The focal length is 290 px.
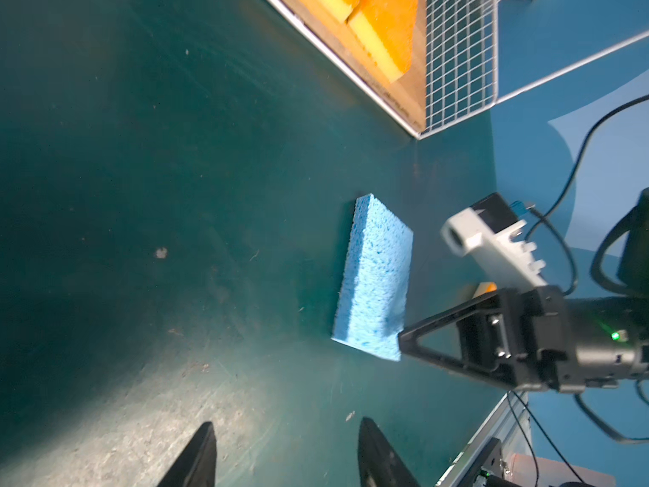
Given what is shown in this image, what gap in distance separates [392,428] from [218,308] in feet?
0.691

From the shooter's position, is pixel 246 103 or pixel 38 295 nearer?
pixel 38 295

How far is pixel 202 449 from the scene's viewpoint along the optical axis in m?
0.071

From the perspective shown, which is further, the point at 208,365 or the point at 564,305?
the point at 564,305

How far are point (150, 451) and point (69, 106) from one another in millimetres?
154

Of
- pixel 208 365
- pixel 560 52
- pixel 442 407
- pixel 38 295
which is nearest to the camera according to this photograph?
pixel 38 295

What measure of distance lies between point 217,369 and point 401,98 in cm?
29.0

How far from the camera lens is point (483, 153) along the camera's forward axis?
0.528 m

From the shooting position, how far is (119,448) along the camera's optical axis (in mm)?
116

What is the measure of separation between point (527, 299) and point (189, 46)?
0.274m

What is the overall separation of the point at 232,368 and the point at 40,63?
163mm

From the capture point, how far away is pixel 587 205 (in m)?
0.528

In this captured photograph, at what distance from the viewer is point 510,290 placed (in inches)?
9.04

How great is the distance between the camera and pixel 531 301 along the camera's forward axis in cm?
22.3

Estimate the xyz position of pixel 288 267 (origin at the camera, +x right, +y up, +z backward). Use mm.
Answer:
(-26, -16, -197)

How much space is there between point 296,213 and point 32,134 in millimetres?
144

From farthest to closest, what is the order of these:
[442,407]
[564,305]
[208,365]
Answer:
[442,407]
[564,305]
[208,365]

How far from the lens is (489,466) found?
1.365 feet

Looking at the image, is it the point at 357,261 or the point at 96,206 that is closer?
the point at 96,206

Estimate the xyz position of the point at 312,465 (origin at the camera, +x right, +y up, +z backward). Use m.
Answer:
(-0.010, -0.148, -0.198)

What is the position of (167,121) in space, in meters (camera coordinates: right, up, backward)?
(-0.085, 0.061, -0.146)

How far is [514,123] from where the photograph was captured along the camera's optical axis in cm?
57.4

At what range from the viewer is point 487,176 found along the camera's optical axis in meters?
0.539
